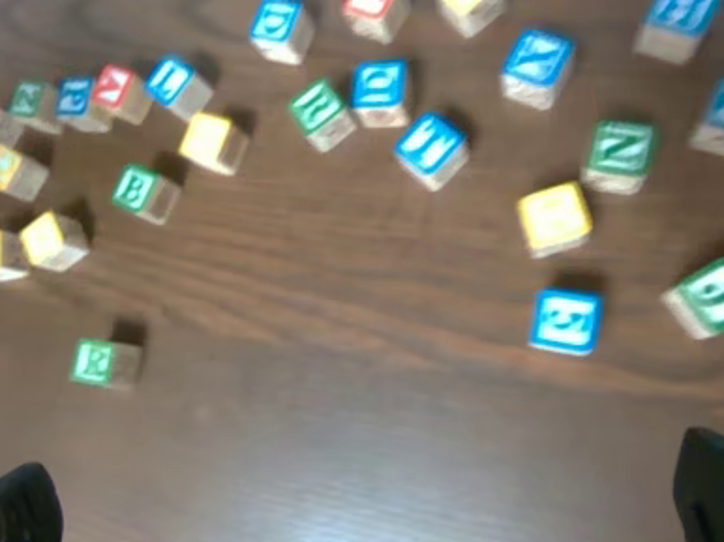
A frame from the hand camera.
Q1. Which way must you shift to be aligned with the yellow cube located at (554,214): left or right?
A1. right

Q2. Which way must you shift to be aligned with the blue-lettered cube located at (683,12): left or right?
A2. right

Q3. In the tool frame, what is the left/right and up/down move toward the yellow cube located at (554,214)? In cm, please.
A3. right by 11.3 / down by 3.9

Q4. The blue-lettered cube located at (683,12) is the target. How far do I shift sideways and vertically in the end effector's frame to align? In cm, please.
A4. right by 18.5 / up by 6.5

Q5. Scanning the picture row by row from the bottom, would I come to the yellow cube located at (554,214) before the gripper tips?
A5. no

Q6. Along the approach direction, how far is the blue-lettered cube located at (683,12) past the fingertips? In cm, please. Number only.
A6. 29.5

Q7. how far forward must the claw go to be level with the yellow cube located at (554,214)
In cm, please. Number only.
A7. 24.9

